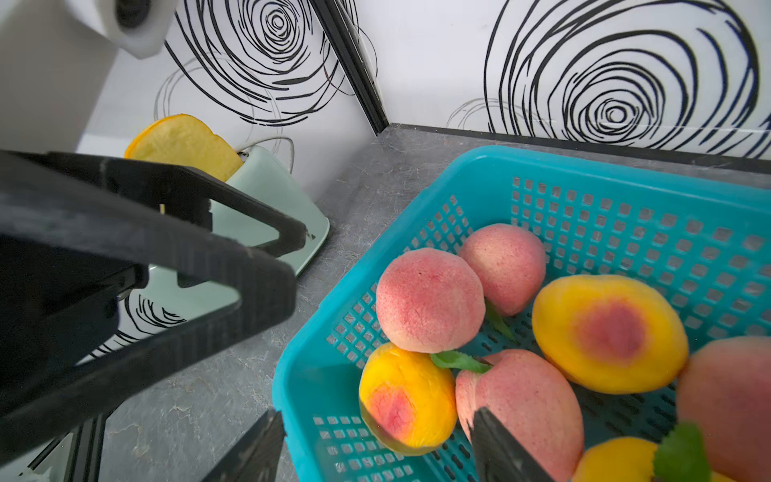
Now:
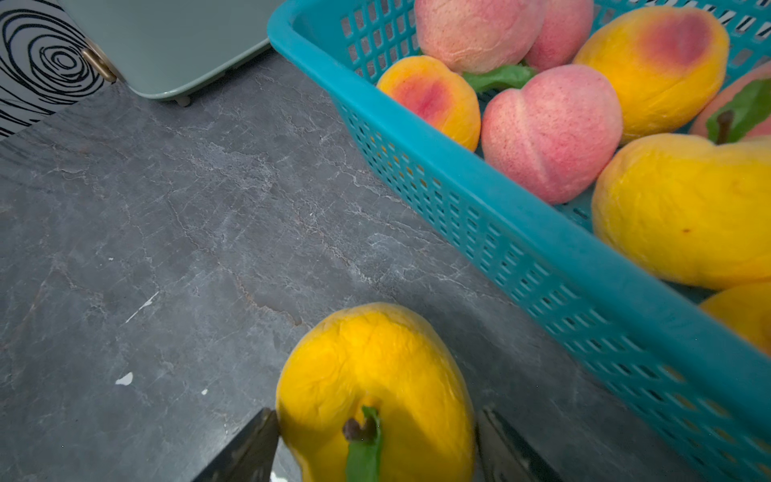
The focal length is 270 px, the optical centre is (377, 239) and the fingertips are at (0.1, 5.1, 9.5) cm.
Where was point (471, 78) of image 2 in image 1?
[435, 359]
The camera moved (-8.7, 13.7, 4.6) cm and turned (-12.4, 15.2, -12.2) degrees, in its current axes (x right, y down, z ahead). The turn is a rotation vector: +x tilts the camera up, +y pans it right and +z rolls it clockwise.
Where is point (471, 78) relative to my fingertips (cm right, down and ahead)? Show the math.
Same point in image 1: (435, 359)
Lens distortion: small, but non-square pixels can throw off triangulation
Estimated depth ≈ 17.3 cm
Right of the camera ≈ 6.0 cm
Down from the camera ≈ -9.7 cm
From the fingertips = (right, down, depth) - fingertips = (6.0, -9.7, 17.3) - (0.1, 5.1, 9.5) = (5.9, -14.8, 7.8) cm
Is that point where the fingertips would close? no
